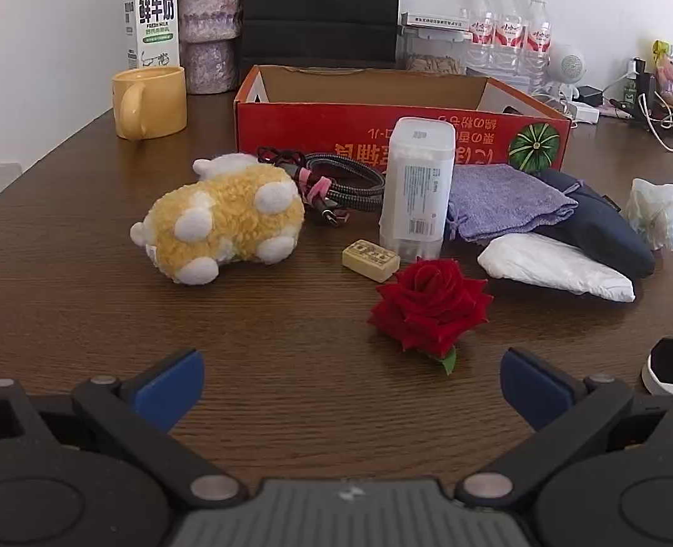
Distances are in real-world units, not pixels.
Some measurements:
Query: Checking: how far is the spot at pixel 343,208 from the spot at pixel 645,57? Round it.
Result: 91 cm
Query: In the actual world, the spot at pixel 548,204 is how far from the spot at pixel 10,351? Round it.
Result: 36 cm
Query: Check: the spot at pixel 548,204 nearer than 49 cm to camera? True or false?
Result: True
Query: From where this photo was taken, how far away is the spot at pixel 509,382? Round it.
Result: 12 cm
